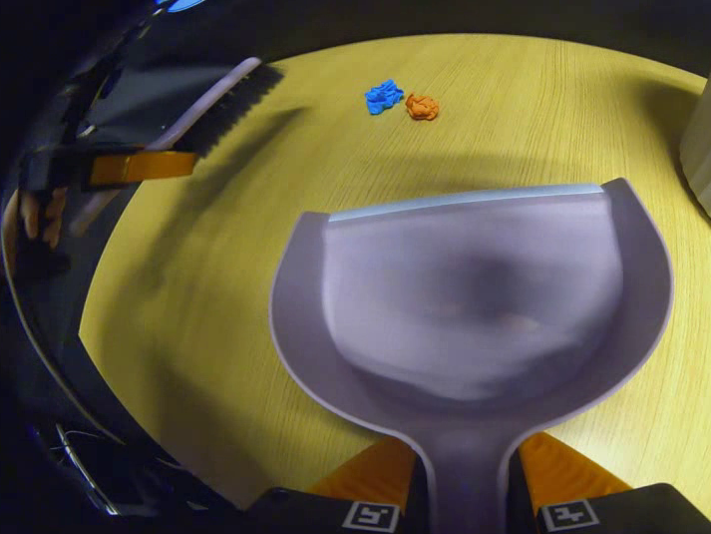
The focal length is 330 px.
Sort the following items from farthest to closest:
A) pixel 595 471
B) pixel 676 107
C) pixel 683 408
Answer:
pixel 676 107 → pixel 683 408 → pixel 595 471

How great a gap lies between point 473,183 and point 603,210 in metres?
0.106

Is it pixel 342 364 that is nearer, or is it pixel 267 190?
pixel 342 364

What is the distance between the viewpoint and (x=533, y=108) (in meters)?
0.239

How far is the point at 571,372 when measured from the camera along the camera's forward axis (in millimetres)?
122

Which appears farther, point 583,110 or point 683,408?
point 583,110

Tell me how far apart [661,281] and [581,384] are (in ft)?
0.220

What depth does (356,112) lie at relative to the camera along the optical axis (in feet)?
1.061

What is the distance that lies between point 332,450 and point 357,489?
0.111 metres

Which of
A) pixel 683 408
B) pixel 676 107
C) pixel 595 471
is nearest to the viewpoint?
pixel 595 471

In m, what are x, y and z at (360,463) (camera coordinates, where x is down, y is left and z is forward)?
(0.083, 0.005, 0.101)

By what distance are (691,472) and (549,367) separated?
0.148 m

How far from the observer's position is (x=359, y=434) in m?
0.178

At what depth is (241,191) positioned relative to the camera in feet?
1.088

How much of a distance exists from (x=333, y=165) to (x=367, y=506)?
11.42 inches

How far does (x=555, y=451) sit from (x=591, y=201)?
0.499ft

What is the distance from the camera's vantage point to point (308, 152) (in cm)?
31.8

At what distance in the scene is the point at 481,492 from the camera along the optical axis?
0.079m

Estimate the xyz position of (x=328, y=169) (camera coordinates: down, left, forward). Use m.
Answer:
(-0.103, 0.031, 0.291)

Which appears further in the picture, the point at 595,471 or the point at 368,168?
the point at 368,168

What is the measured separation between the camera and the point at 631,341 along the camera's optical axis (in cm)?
9.7

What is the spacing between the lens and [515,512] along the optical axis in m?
0.058

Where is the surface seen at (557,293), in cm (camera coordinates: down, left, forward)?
(1.6, -10.5, 14.2)
